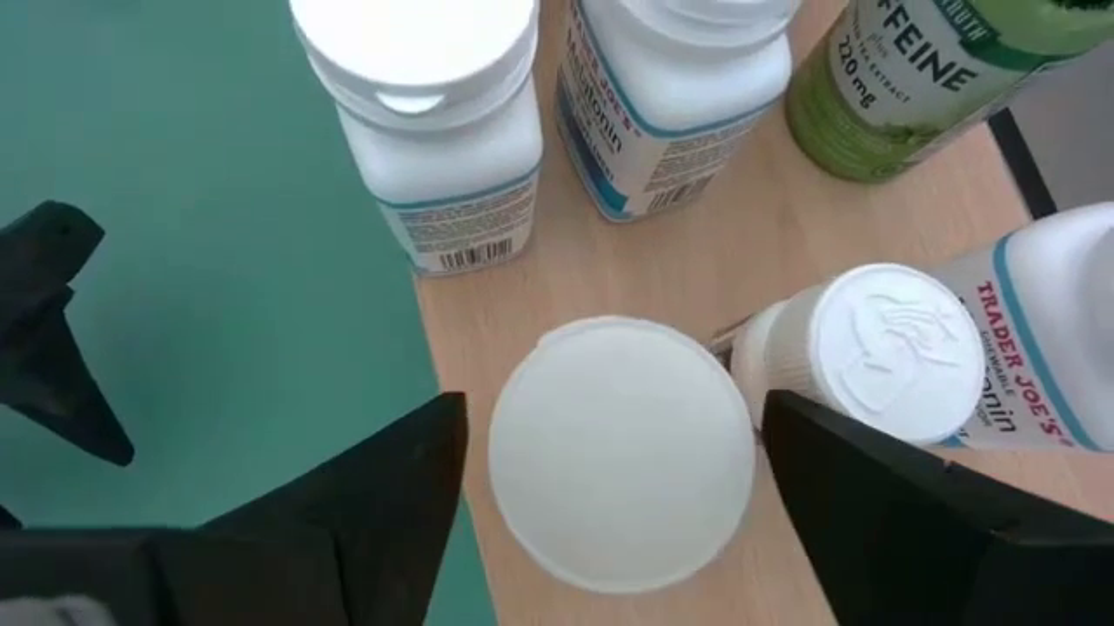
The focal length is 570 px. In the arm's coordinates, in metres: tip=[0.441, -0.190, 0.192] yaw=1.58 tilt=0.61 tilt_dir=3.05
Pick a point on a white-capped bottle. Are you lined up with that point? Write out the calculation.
White-capped bottle: at (622, 446)
Going straight down, the gripper lands at: (613, 411)
Error right in the image ≈ -0.001 m
Error up in the image ≈ -0.007 m
Image right, in the arm's axes = (cos(yaw), sin(yaw)) = (cos(1.58), sin(1.58)) = (-0.009, 1.000)
Image up, in the arm's axes = (-sin(yaw), cos(yaw)) = (-1.000, -0.009)
Move = error right × image right + error up × image up = -0.001 × (-0.009, 1.000) + (-0.007) × (-1.000, -0.009) = (0.007, -0.001) m
New position = tip + move = (0.441, -0.190) + (0.007, -0.001) = (0.448, -0.191) m
Distance to move = √(0.007² + (-0.001)²) = 0.007 m
Lined up (within 0.02 m)? 0.007 < 0.02, so yes
